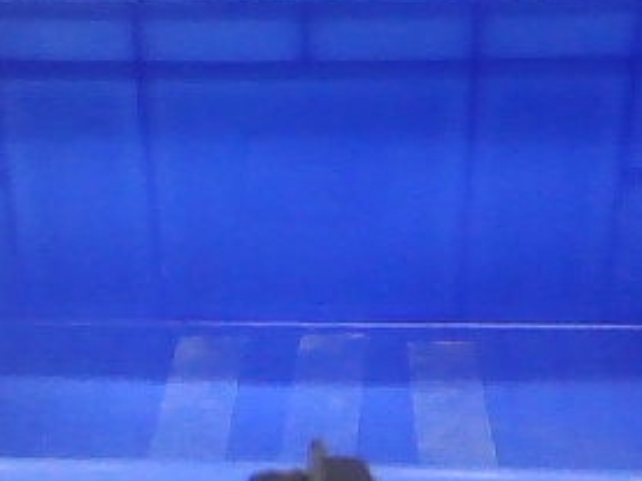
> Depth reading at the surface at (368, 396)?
0.482 m
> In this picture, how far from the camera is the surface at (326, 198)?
0.501 m
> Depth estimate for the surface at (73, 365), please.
0.502 m
